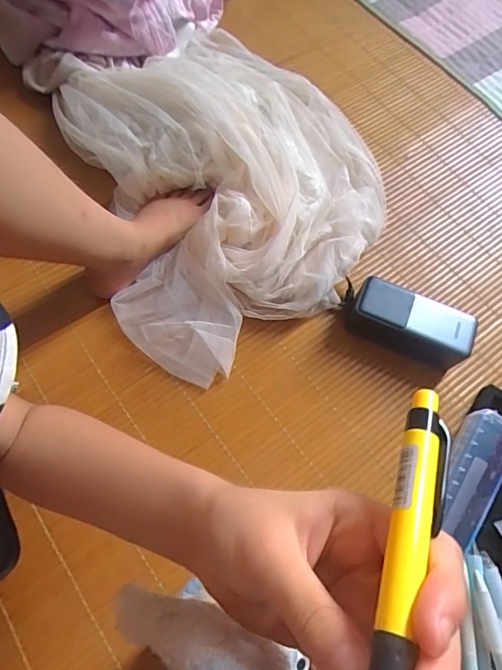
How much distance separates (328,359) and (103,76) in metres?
0.47

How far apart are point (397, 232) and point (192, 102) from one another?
30.5 centimetres

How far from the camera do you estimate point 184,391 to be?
47.2cm

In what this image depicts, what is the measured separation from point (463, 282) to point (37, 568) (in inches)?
22.07

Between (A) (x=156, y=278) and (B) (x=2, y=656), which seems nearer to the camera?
(B) (x=2, y=656)

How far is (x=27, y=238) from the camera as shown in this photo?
0.983ft

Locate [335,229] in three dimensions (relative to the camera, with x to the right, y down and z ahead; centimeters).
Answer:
(9.8, -12.1, 50.5)

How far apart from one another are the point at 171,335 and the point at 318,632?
0.37 metres

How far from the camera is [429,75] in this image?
0.67m

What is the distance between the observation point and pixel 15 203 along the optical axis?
27.5 cm

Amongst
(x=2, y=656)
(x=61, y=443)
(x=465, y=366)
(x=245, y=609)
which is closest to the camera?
(x=245, y=609)

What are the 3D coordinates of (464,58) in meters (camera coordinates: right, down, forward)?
(0.327, -0.424, 0.673)

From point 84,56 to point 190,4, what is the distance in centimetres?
19.7

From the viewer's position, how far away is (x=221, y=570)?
159 millimetres

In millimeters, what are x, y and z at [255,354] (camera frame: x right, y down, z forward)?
(5, 21, 494)

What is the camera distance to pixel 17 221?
0.930ft

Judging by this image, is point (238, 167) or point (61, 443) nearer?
point (61, 443)

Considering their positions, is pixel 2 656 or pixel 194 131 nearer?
pixel 2 656

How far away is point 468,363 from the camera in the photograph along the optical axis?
0.50m

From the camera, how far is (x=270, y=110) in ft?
1.89

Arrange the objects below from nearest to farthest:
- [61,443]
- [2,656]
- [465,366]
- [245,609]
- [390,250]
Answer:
[245,609], [61,443], [2,656], [465,366], [390,250]

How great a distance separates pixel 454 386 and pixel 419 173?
1.012 ft

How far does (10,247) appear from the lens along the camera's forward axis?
304mm
